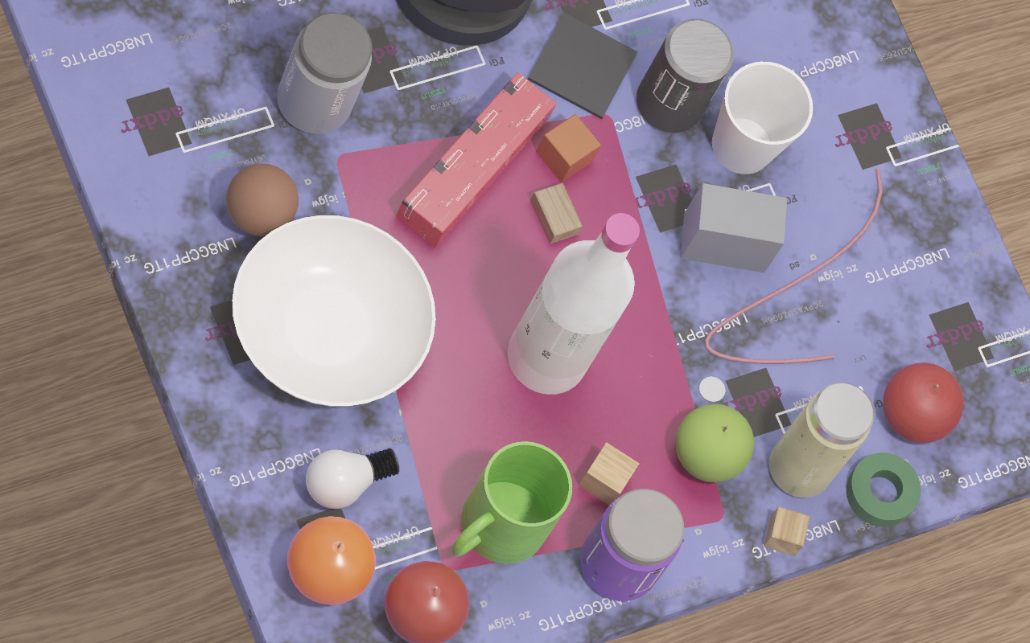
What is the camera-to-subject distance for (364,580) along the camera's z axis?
12.746 ft

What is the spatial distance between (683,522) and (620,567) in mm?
68

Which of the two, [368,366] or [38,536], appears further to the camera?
[38,536]

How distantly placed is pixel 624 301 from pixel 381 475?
0.904 feet

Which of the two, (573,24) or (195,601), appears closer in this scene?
(573,24)

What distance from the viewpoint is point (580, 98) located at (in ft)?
13.660

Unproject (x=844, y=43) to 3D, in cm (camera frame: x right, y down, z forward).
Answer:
(31.9, -27.0, 425.2)

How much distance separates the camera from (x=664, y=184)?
4.154 m

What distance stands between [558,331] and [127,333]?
1.183 metres

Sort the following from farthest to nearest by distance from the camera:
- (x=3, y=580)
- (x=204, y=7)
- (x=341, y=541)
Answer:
(x=3, y=580) > (x=204, y=7) > (x=341, y=541)

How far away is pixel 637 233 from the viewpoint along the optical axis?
12.437 feet

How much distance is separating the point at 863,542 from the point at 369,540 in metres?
0.478

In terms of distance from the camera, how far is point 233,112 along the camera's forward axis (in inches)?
160.95

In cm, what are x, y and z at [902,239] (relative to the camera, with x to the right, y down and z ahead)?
(36.9, -7.9, 418.6)

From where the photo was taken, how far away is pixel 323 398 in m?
3.973

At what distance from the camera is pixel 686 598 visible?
157.52 inches

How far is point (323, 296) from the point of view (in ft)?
13.229
